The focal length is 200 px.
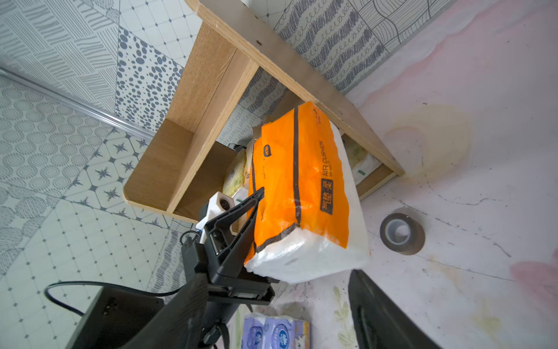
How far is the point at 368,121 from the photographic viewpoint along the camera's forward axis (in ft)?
1.570

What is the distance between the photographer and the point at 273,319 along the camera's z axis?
41.5 cm

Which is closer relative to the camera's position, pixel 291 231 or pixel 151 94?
pixel 291 231

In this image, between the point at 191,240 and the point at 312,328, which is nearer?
the point at 191,240

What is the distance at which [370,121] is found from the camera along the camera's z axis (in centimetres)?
47.2

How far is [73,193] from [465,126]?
41.38 inches

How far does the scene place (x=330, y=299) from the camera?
0.387 m

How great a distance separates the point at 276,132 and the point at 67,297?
0.798 metres

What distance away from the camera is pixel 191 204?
40.7 centimetres

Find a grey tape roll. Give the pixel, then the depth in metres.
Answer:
(401, 230), 0.305 metres

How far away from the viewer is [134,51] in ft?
1.916

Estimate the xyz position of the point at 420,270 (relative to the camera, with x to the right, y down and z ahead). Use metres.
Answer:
(0.213, 0.137, 0.287)

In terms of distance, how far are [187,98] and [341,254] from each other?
1.589 feet

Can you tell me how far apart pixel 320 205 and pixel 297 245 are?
30 mm

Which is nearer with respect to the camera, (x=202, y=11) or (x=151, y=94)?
(x=202, y=11)

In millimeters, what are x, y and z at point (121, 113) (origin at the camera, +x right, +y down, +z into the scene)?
(-630, -215, 792)

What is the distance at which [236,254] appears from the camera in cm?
17.5

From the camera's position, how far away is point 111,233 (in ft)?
2.214
